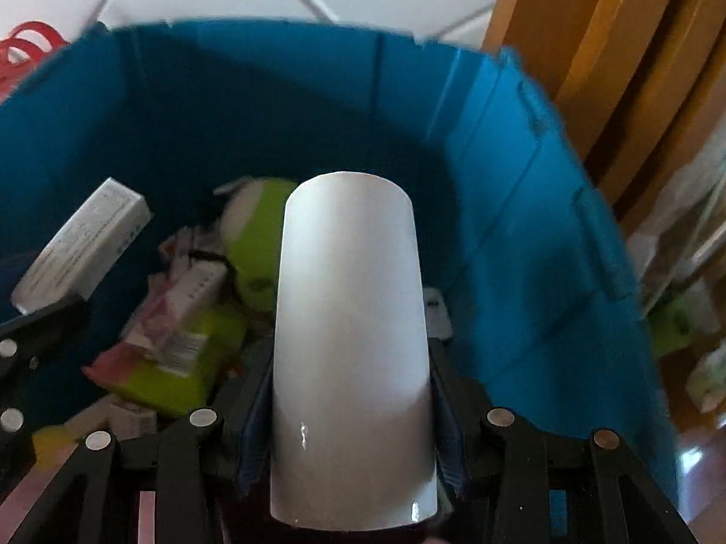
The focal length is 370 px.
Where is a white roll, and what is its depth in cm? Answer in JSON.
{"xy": [354, 453], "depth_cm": 7.5}
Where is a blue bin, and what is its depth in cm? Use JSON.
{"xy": [175, 111], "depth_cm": 32.0}
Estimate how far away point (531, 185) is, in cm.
20.0
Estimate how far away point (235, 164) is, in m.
0.37
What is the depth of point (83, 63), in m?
0.23
